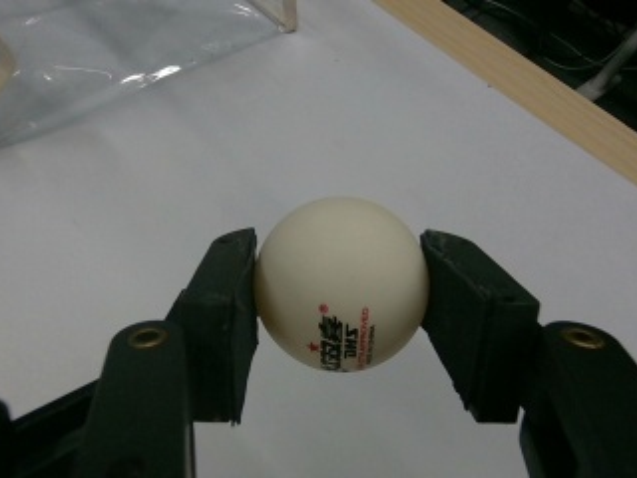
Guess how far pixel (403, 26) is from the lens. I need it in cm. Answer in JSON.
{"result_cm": 35.7}
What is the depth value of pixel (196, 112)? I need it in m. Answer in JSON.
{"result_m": 0.271}
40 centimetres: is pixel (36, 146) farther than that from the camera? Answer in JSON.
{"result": false}
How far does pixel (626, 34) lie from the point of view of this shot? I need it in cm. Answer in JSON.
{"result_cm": 150.7}
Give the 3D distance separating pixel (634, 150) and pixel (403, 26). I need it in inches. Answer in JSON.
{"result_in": 8.3}
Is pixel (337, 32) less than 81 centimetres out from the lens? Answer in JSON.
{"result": true}
